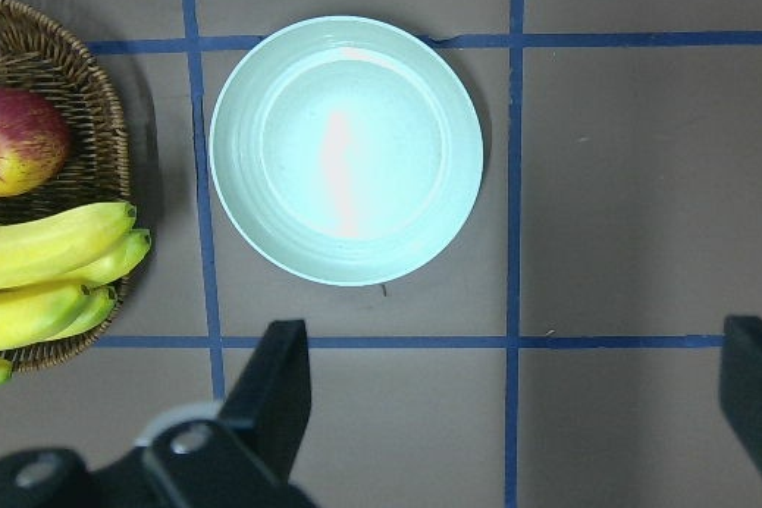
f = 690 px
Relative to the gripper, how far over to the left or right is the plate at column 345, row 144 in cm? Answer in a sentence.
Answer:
Centering the tool tip on the plate at column 345, row 144 calls for a sideways translation of 10.8 centimeters to the left.
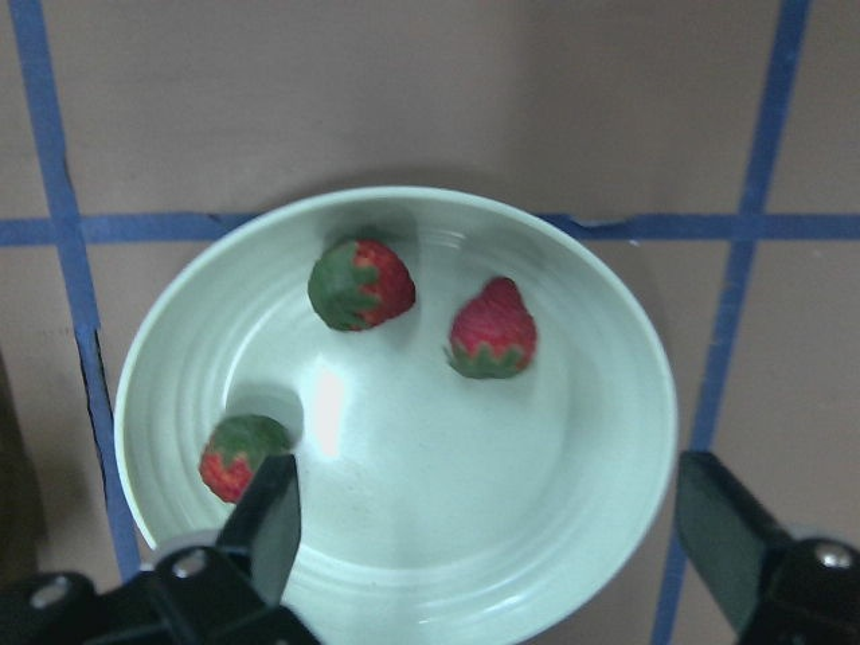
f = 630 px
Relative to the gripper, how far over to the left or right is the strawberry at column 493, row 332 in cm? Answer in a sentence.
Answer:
Centering the tool tip on the strawberry at column 493, row 332 calls for a sideways translation of 0.4 centimeters to the right.
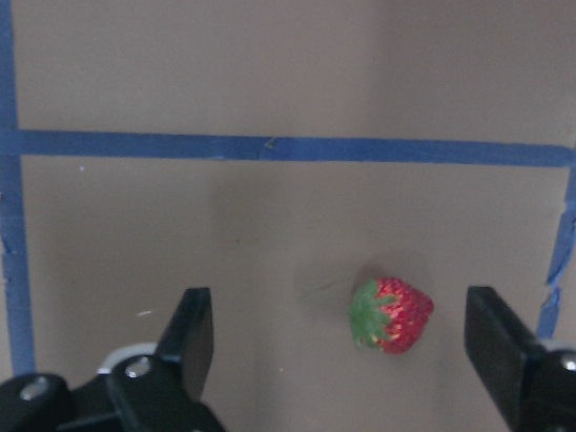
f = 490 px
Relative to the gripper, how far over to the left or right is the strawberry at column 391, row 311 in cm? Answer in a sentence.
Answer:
Centering the tool tip on the strawberry at column 391, row 311 calls for a sideways translation of 2.3 centimeters to the right.
